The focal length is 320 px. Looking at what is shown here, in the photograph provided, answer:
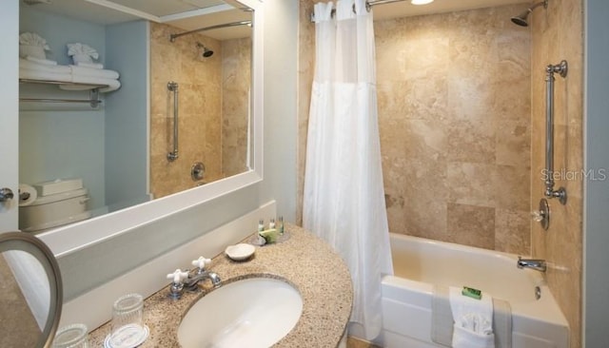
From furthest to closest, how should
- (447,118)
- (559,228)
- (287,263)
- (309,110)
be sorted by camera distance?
1. (447,118)
2. (309,110)
3. (559,228)
4. (287,263)

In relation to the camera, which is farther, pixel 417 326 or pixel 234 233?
pixel 417 326

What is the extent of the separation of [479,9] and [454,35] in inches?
8.9

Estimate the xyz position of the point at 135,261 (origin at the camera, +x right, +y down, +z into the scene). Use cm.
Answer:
(-54, 28, 102)

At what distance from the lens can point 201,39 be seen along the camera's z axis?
1.29 metres

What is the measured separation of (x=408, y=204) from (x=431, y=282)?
639mm

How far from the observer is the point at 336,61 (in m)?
1.94

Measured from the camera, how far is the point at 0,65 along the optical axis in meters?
0.71

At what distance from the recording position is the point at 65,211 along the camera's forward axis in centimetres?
85

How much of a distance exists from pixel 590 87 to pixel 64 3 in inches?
72.6

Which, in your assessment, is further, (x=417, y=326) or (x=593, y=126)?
(x=417, y=326)

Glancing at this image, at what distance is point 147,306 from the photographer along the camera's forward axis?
3.22ft

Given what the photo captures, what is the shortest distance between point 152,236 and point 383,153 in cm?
209

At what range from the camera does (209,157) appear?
1367 mm

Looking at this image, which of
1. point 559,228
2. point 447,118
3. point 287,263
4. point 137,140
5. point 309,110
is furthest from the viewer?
point 447,118

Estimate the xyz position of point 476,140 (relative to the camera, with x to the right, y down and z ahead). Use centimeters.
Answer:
(131, -26, 243)

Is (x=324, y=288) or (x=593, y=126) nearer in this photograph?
(x=324, y=288)

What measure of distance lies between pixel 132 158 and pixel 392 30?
2.32 meters

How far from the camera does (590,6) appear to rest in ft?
4.22

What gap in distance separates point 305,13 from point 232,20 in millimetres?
713

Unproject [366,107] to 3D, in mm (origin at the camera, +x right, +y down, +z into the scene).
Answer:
(364, -386, 1862)

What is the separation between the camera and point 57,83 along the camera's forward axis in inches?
33.0

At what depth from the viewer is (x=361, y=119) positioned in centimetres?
187
